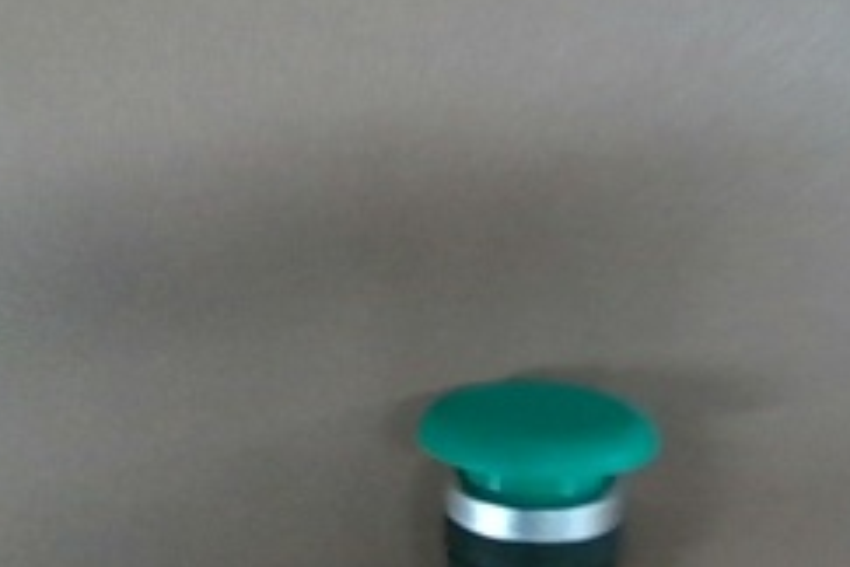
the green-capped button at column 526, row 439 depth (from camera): 21.5 cm
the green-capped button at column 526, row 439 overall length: 3.7 cm
